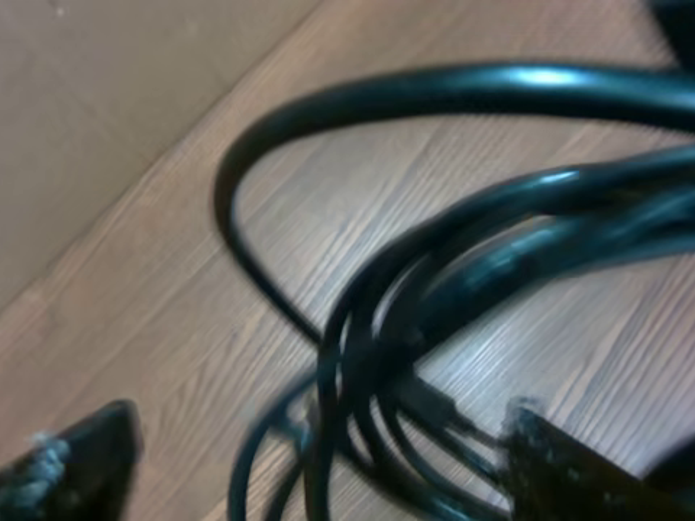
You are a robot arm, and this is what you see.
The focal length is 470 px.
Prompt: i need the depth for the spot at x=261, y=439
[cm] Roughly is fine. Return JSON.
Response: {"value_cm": 50}

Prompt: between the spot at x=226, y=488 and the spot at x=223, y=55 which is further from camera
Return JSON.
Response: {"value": "spot at x=223, y=55"}

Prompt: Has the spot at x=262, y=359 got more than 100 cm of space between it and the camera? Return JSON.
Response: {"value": false}

